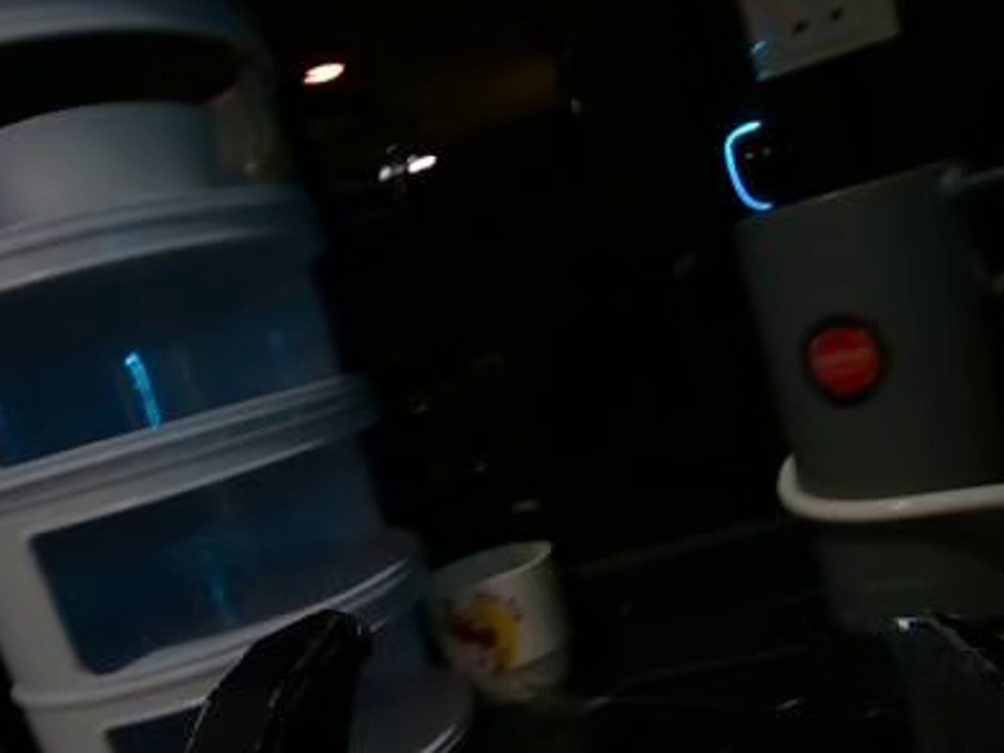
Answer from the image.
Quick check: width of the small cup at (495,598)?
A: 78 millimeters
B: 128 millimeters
A
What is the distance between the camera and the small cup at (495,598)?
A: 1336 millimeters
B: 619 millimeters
B
